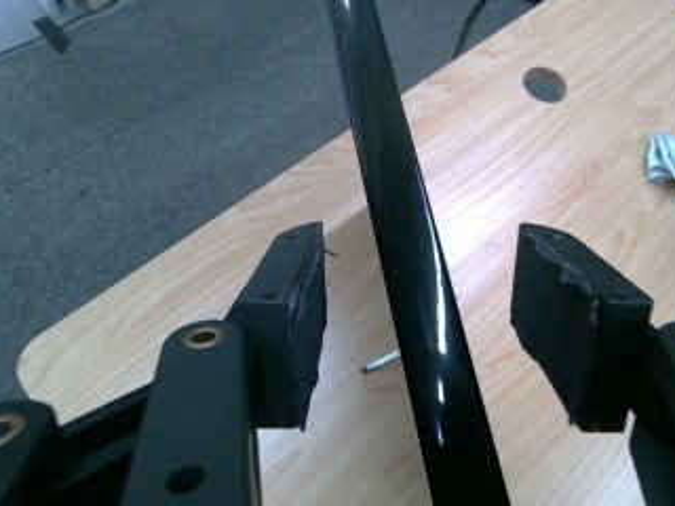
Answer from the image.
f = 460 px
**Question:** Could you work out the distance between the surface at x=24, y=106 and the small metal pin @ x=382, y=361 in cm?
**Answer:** 129.2

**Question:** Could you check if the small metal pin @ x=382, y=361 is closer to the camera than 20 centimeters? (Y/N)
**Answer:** N

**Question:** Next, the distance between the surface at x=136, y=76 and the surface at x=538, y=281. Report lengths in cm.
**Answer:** 141.3

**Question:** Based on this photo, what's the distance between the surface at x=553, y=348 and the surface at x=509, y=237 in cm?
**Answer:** 34.3

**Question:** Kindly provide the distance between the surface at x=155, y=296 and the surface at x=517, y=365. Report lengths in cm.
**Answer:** 30.1

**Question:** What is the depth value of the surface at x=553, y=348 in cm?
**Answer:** 8.7

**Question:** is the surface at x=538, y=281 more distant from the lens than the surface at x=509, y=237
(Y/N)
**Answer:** N

